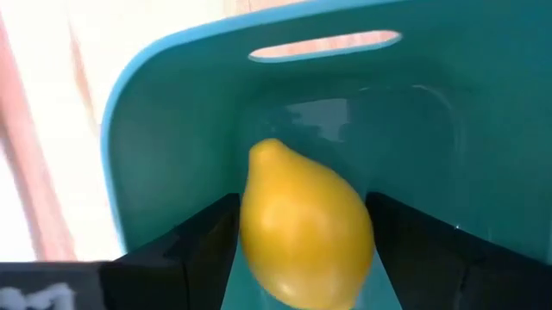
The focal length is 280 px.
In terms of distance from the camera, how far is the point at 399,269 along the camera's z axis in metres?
0.083

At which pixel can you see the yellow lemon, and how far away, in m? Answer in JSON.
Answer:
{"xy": [307, 228], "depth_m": 0.081}

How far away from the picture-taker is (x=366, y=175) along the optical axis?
104 mm

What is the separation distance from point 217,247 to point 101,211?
0.102 metres

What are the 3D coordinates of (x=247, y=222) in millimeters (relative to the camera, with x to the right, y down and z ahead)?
(-9, 21, 88)

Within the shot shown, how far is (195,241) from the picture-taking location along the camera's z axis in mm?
66

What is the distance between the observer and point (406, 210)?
0.085 metres

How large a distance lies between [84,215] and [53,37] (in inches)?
3.53

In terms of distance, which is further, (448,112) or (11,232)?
(11,232)

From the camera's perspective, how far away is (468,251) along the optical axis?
0.061 metres

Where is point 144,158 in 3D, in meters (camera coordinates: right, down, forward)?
(-0.037, 0.001, 0.076)

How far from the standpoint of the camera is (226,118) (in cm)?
10.2

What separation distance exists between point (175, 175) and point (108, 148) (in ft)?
0.077

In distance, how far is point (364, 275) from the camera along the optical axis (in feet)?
0.289

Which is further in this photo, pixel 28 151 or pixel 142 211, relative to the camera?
pixel 28 151

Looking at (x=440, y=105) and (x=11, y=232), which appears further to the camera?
(x=11, y=232)

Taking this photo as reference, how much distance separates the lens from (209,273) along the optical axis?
7.1 centimetres

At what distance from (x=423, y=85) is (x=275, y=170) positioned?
0.057 meters
